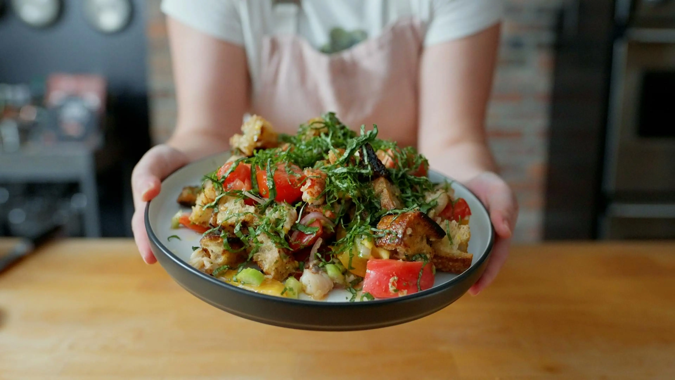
How far apart are the dark rim of bowl located at <322, 304> and the yellow tomato piece located at <261, 288> in real space, point to point? Round it.
Answer:
0.06 meters
How far does the camera sit from the crouton with charred edge located at <408, 234>? Round it.
Answer:
0.56 meters or so.
Estimate how far from the lens the lobster salad is. Round it.
Answer:
I'd estimate 0.59 meters.
Could you estimate how far the dark rim of bowl is from the camera? Round it.
Answer:
The depth is 0.50 meters.
